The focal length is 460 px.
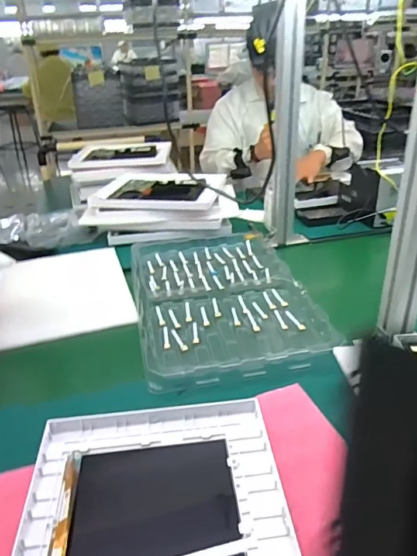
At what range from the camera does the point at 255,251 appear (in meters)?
1.028

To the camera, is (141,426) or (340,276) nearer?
(141,426)

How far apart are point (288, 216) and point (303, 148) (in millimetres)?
689

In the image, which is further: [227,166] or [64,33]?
[64,33]

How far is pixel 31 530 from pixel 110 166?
3.474 feet

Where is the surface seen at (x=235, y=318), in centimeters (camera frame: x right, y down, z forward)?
(4.7, 7.2, 80.0)

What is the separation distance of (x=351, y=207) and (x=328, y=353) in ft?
2.100

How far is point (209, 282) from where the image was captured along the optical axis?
36.27 inches

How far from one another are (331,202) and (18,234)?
0.848m

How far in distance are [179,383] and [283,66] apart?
2.171 feet

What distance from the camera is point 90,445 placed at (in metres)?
0.533

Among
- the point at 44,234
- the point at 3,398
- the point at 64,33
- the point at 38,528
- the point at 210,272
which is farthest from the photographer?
the point at 64,33

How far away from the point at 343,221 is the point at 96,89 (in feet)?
6.789

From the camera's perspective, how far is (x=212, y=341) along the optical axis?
2.445 feet

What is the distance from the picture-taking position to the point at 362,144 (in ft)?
5.044

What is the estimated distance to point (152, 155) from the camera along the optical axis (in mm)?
1426

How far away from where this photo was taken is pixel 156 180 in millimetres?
1263

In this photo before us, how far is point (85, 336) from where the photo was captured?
0.800 metres

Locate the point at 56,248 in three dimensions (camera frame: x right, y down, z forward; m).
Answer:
(-0.369, -0.071, 1.105)

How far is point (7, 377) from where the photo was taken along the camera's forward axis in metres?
0.731

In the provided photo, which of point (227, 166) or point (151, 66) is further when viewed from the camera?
point (151, 66)

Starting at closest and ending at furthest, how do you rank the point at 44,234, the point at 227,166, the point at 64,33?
the point at 44,234 → the point at 227,166 → the point at 64,33

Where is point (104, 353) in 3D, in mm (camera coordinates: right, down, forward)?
(-183, 132, 800)
